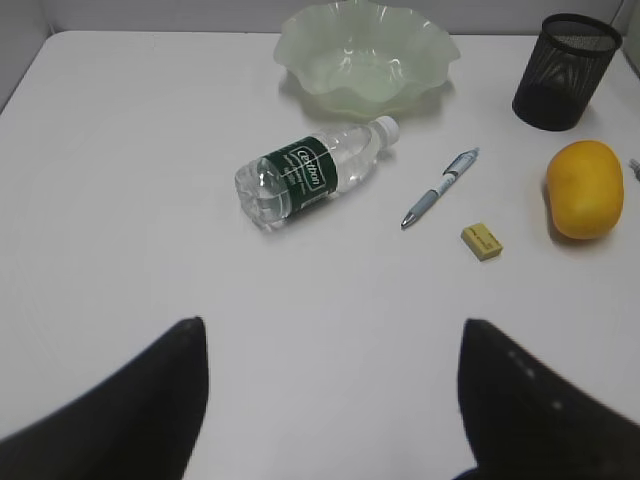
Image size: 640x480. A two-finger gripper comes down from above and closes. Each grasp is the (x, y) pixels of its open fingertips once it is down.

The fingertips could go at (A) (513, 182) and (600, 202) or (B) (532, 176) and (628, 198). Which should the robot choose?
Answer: B

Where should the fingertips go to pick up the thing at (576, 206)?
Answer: [[537, 184], [625, 203]]

